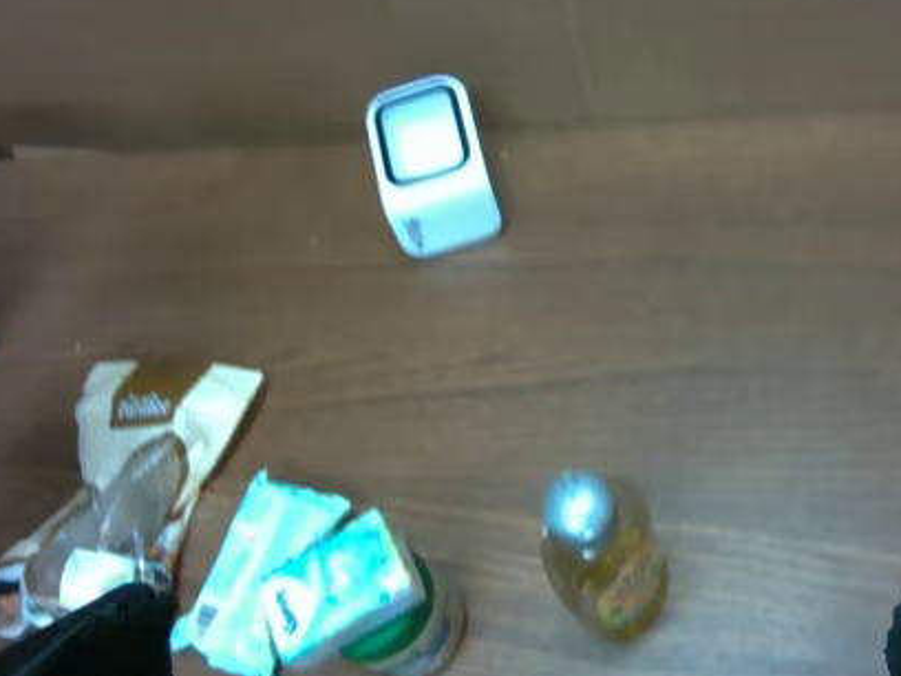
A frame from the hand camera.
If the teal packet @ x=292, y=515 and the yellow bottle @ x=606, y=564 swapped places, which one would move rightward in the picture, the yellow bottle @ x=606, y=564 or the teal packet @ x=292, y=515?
the teal packet
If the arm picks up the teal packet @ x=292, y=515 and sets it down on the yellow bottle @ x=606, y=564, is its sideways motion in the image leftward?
no
